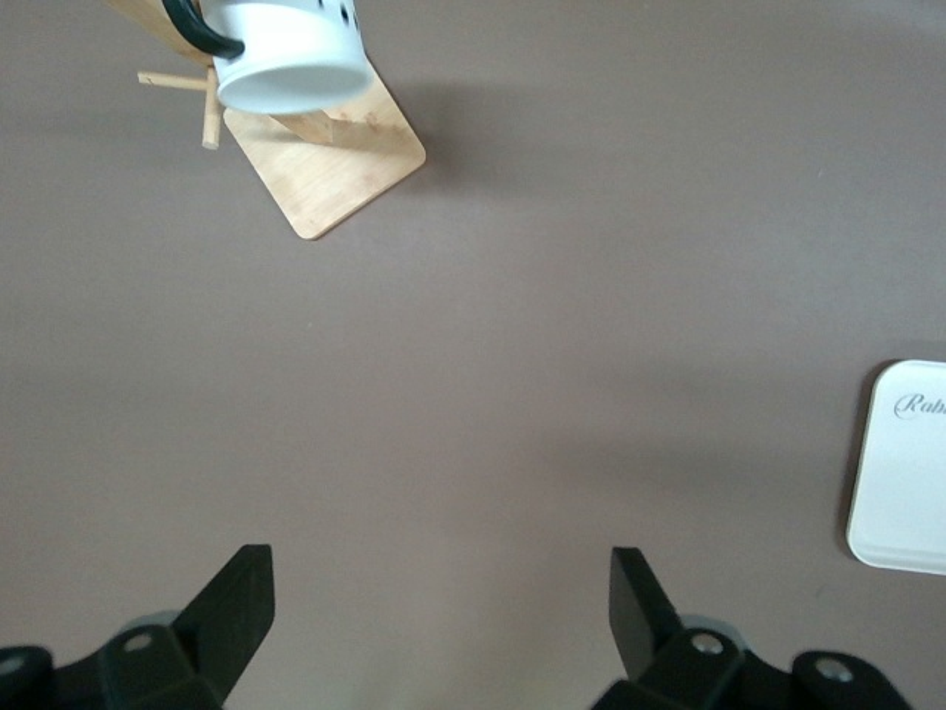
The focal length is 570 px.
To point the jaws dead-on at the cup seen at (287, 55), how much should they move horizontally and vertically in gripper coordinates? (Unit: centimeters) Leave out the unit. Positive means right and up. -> [-8.6, 20.5]
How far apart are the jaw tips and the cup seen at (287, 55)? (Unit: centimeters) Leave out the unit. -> 26.4
